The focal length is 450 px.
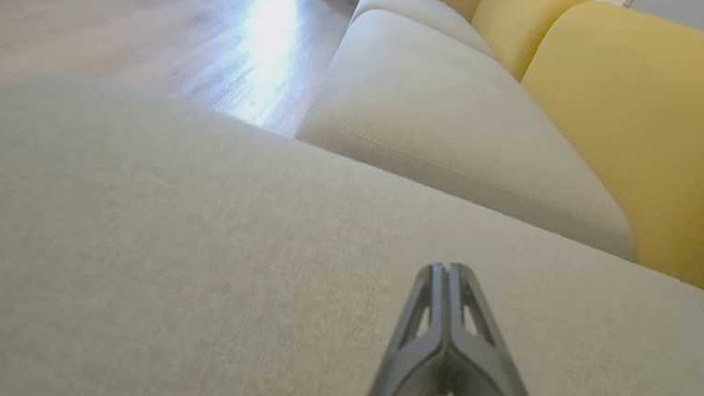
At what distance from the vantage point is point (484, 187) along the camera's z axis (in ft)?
2.075

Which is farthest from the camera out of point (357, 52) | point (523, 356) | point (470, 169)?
point (357, 52)

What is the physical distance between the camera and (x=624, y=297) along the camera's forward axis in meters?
0.372

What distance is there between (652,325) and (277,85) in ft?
4.875

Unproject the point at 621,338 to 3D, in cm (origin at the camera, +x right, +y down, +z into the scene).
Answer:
(20.7, 10.9, 31.2)

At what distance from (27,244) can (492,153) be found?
57.2 cm

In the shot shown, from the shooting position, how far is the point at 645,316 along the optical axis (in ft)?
1.157

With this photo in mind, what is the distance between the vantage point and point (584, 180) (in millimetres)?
762

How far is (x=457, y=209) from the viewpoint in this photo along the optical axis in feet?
1.405

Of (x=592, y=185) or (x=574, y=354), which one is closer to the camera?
(x=574, y=354)

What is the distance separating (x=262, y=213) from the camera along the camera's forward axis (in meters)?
0.322

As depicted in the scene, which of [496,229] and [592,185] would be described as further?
[592,185]

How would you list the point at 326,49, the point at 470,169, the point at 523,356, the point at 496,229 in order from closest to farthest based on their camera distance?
the point at 523,356, the point at 496,229, the point at 470,169, the point at 326,49

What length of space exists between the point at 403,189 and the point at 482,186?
237mm

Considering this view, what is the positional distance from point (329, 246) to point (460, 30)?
5.823ft

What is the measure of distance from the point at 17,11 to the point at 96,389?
1.580 m

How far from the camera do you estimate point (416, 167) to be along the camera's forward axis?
0.623 meters

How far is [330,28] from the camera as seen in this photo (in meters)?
2.686

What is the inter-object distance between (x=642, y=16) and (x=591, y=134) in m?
0.385

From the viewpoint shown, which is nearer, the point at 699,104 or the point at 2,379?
the point at 2,379

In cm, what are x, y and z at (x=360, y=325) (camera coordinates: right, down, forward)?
(0.5, 7.2, 25.4)

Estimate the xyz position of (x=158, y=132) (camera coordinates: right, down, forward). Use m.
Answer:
(-0.146, -0.049, 0.386)

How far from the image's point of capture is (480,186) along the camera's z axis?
632 mm
